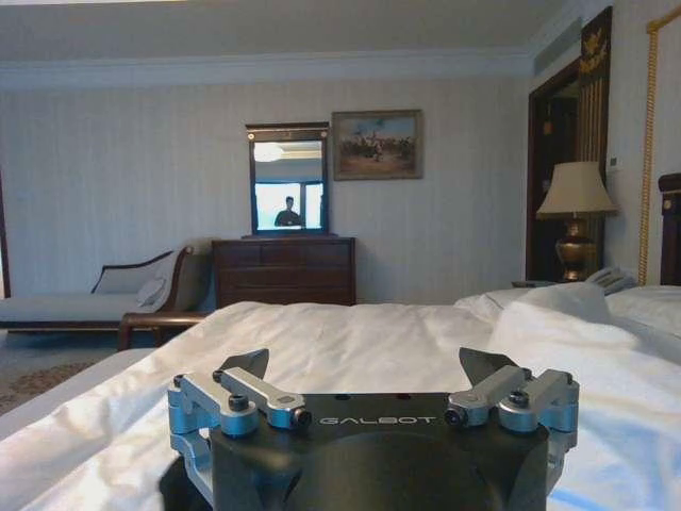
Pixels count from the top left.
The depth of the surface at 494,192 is 12 ft.
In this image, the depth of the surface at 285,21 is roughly 10 ft.
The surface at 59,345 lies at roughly 11 ft from the camera.
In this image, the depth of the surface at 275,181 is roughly 12 ft.
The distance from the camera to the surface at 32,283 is 13 ft.
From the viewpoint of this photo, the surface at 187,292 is 11 ft away.
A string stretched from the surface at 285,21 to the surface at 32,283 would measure 11 ft.
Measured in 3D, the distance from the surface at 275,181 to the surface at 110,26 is 5 ft.
